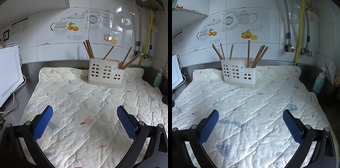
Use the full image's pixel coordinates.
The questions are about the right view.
[INFO] the surface at (255, 27) depth from viewpoint: 0.387 metres.
[INFO] the surface at (236, 150) depth from viewpoint: 0.148 metres.
[INFO] the cream utensil holder at (239, 74) depth from viewpoint: 0.386 metres.
[INFO] the quilted mat at (250, 103) depth from viewpoint: 0.309 metres.
[INFO] the surface at (222, 130) depth from viewpoint: 0.197 metres.
[INFO] the surface at (304, 66) depth from viewpoint: 0.477 metres.
[INFO] direct distance the cream utensil holder at (239, 74)–the quilted mat at (250, 103): 0.158 metres.
